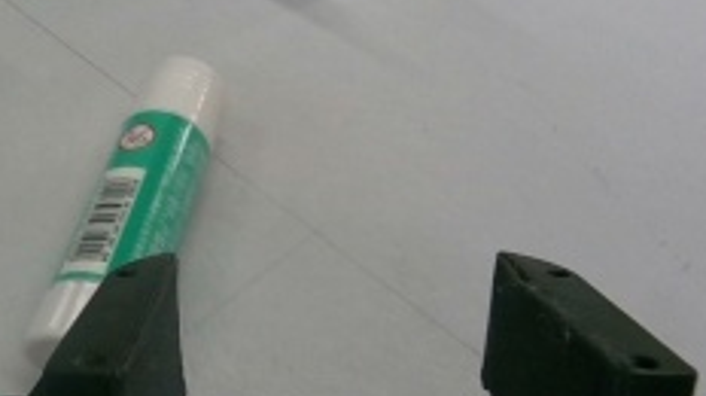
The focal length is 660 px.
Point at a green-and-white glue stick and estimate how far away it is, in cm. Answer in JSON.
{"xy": [132, 229], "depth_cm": 14.8}
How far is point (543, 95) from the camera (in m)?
0.234
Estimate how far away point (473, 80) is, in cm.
23.6
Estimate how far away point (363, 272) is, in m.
0.179
